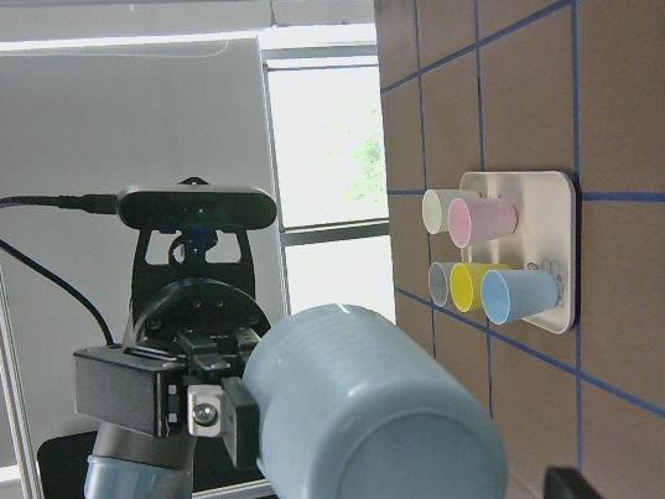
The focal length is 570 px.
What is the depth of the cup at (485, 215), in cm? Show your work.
Physical size: about 10.0 cm
Opposite edges: (449, 226), (513, 207)
Size in pixels = sqrt((513 - 449)^2 + (226 - 207)^2) = 67 px
Depth = focal length * physical size / size in pixels = 570 * 10.0 / 67 = 85.1 cm
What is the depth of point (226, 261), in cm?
35.3
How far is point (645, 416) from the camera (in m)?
0.666
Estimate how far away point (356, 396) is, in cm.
15.9
